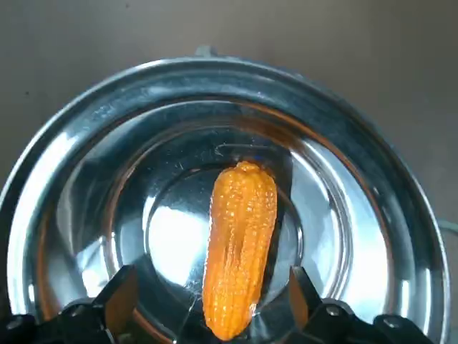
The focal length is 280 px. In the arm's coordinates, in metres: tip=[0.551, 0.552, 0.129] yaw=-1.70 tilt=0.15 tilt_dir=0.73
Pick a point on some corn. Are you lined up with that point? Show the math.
Corn: at (239, 236)
Going straight down, the gripper lands at: (222, 253)
Gap right in the picture ≈ 0.011 m
Gap up in the picture ≈ 0.011 m
Picture right, in the arm's axes = (cos(yaw), sin(yaw)) = (cos(-1.70), sin(-1.70)) = (-0.129, -0.992)
Picture up, in the arm's axes = (-sin(yaw), cos(yaw)) = (0.992, -0.129)
Move = gap right × picture right + gap up × picture up = 0.011 × (-0.129, -0.992) + 0.011 × (0.992, -0.129) = (0.009, -0.012) m
New position = tip + move = (0.551, 0.552) + (0.009, -0.012) = (0.560, 0.540) m
Length of the move = √(0.009² + (-0.012)²) = 0.015 m
Lined up (within 0.02 m)? 0.015 < 0.02, so yes
